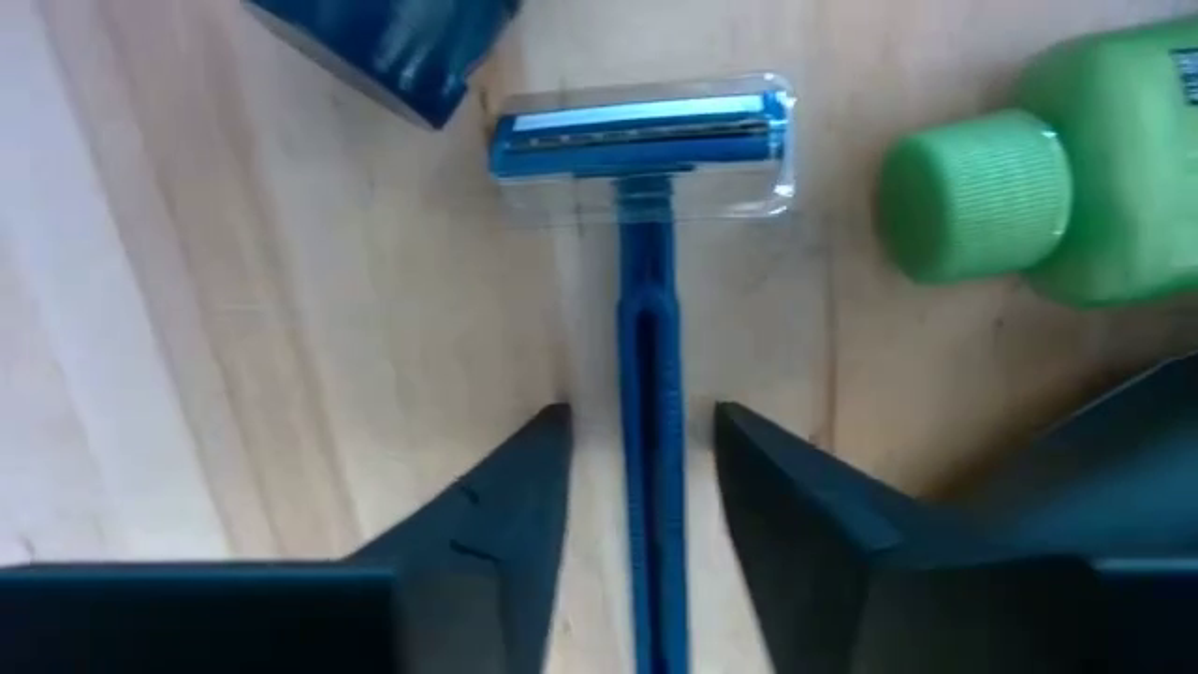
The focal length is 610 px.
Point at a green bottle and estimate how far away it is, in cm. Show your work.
Position in the image: (1049, 197)
Opposite edges: (1038, 60), (1038, 291)
Span in pixels = 291 - 60 = 231 px
Real span ≈ 3.2 cm
Distance = focal length × real span / span in pixels = 610 × 3.2 / 231 = 8.5 cm
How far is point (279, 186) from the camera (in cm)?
8.9
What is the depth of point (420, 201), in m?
0.090
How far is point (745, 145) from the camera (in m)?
0.076
